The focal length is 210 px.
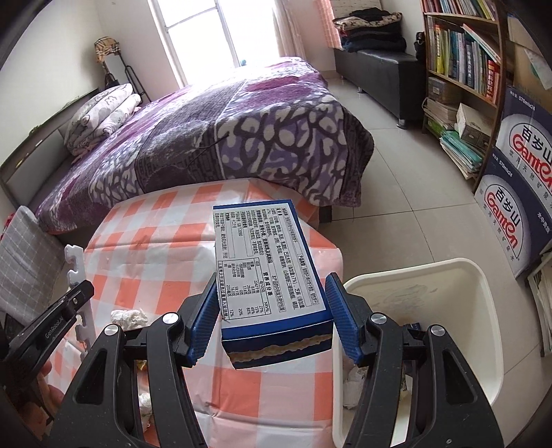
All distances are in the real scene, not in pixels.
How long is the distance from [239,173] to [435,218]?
595mm

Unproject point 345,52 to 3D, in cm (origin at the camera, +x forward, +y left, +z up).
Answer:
(125.4, -57.6, 142.3)

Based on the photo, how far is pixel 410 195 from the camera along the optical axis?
2.019 ft

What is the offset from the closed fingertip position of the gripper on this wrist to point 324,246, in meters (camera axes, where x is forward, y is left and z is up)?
(0.170, -0.069, 0.006)

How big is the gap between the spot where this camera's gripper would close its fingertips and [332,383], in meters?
0.14

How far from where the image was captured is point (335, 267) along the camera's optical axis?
0.25m

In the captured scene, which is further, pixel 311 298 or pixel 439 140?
pixel 439 140

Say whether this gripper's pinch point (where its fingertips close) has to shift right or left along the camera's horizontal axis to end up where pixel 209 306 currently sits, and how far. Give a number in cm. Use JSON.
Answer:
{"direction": "left", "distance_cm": 3.2}

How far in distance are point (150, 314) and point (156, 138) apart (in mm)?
473

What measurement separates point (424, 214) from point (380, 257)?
0.23 m

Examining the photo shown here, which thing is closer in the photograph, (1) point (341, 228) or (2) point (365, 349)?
(2) point (365, 349)

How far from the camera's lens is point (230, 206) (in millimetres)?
138

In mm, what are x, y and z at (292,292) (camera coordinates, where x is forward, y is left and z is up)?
(106, -8, -35)

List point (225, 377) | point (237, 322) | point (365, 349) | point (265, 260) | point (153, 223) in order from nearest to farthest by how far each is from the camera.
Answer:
point (365, 349) < point (237, 322) < point (265, 260) < point (225, 377) < point (153, 223)

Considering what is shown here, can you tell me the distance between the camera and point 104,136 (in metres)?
1.10

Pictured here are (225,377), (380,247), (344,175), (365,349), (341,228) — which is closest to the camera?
(365,349)

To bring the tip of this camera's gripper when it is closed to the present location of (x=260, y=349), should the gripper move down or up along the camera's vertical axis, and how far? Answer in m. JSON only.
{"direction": "down", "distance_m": 0.026}

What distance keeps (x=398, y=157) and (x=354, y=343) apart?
0.91 metres

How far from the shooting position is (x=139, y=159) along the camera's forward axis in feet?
1.52

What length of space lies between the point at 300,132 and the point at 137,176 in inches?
17.12

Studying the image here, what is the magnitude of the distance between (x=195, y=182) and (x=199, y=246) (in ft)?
0.76

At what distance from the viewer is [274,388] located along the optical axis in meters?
0.17

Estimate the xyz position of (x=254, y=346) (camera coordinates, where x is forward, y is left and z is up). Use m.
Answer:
(0.092, 0.010, -0.060)

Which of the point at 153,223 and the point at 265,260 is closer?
the point at 265,260

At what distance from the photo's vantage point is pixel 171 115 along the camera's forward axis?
0.59 meters

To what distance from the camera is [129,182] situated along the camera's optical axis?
489mm

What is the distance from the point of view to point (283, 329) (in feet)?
0.30
